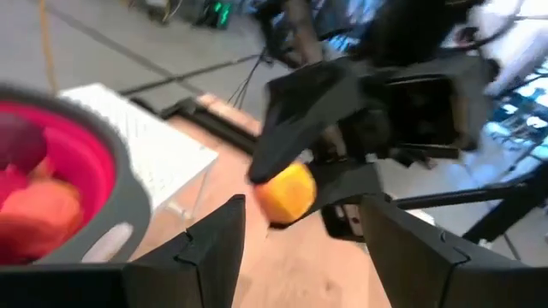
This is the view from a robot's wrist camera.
What's the along-axis gap between the gripper tips and the small orange-yellow fruit? Reply in plain English.
Answer: The small orange-yellow fruit lies ahead of the gripper tips, along the gripper axis, by 0.015 m.
How far to the left or right of where the gripper is pointing is the small orange-yellow fruit? Reply in plain English.
Answer: The left/right displacement of the small orange-yellow fruit relative to the tool tip is 0.006 m to the left.
